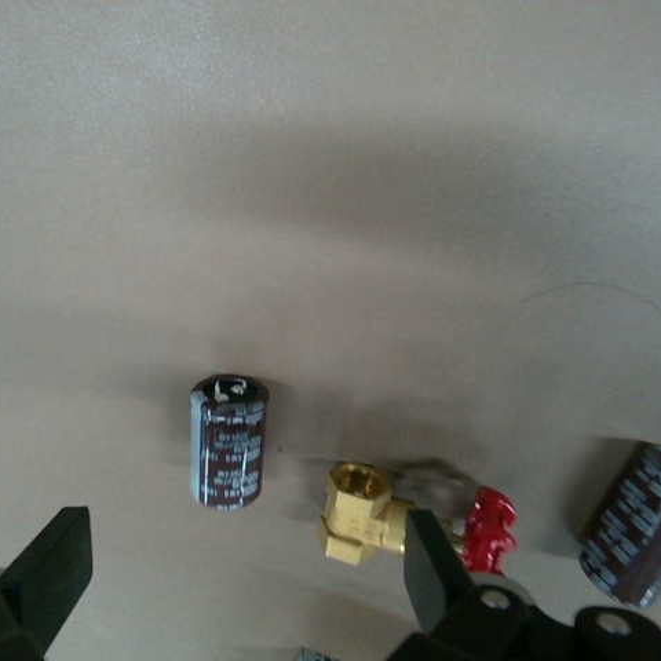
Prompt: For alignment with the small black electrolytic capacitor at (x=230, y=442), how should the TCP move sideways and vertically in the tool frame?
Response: left 9 millimeters and up 19 millimeters

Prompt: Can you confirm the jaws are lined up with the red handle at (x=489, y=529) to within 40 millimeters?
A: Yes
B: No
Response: B

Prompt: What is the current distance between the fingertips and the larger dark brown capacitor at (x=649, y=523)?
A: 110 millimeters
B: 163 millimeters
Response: B

